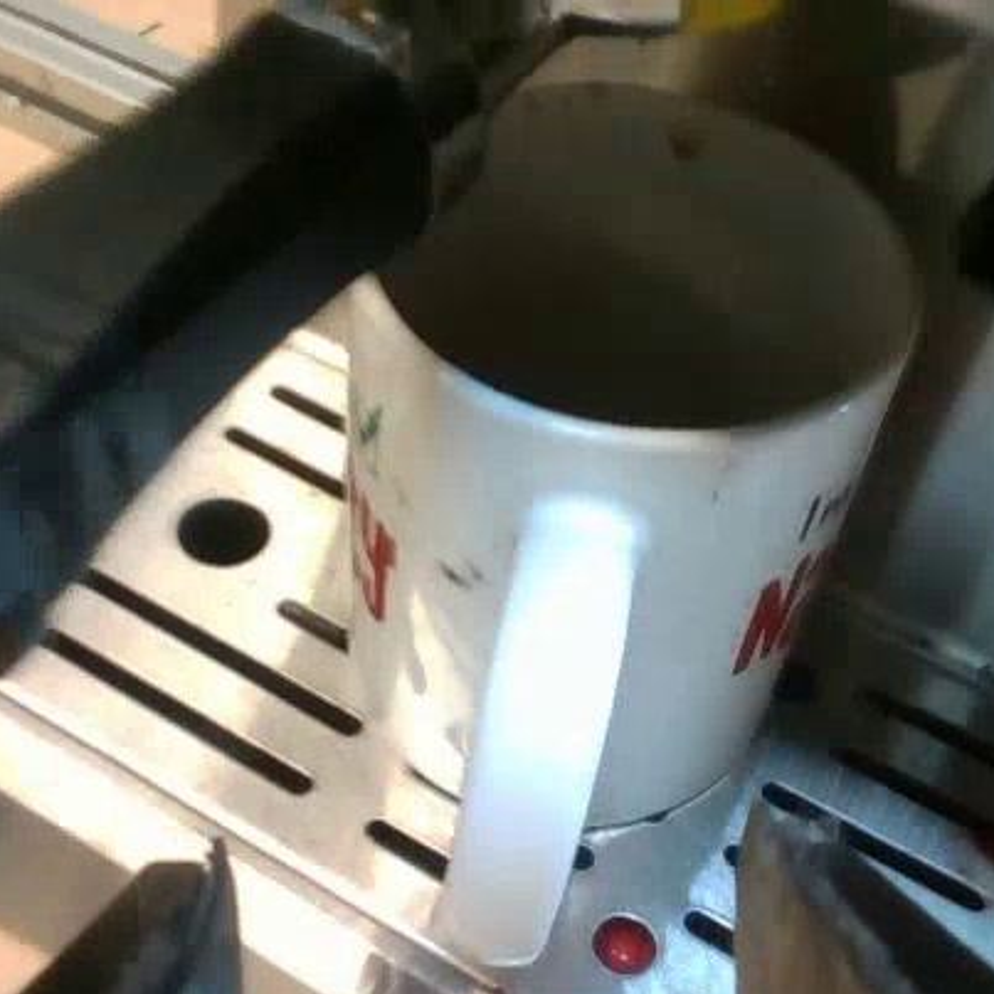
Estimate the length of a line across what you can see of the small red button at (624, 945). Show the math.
Actual size ≈ 1.0 cm
Endpoints: (603, 923), (648, 969)
Size in pixels = sqrt((648 - 603)^2 + (969 - 923)^2) = 64 px
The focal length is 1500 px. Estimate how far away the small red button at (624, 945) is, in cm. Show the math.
Distance from the camera = focal length * actual size / size in pixels = 1500 * 1.0 / 64 = 23.4 cm
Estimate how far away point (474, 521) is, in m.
0.214
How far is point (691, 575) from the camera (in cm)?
21.4
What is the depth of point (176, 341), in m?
0.143
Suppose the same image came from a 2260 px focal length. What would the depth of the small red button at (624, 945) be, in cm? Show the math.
Distance from the camera = focal length * actual size / size in pixels = 2260 * 1.0 / 64 = 35.3 cm
